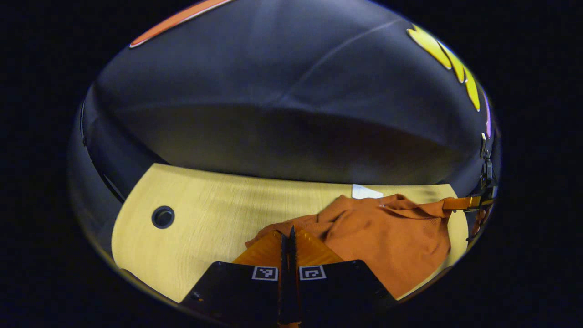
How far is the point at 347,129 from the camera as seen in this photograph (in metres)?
0.141

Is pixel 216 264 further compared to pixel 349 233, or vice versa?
pixel 349 233

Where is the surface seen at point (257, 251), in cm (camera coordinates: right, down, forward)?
(-2.6, 7.4, 9.3)

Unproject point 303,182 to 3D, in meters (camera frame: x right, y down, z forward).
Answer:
(0.024, 0.034, 0.274)

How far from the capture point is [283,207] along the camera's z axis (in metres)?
0.232

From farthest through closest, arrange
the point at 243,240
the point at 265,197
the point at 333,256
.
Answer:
the point at 265,197 → the point at 243,240 → the point at 333,256

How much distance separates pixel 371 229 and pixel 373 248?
3.8 centimetres

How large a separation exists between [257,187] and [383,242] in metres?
0.248

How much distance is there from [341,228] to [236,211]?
0.536ft

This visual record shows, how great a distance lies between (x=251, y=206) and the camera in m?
0.223

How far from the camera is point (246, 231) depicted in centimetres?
18.5

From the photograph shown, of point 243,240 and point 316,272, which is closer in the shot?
point 316,272

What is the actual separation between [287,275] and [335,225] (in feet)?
0.464

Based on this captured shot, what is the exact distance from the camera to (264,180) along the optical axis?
0.877ft

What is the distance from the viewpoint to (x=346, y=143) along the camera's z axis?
16.3 cm

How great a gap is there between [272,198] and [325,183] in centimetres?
10.7

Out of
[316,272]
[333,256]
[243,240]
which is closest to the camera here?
[316,272]

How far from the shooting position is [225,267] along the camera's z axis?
61 mm

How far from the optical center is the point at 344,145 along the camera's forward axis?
6.53 inches

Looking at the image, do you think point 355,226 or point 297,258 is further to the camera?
point 355,226

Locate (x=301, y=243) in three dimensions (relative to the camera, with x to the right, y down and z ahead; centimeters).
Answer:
(0.9, 7.2, 10.5)

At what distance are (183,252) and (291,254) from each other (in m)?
0.184

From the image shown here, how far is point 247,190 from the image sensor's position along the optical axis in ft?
0.808
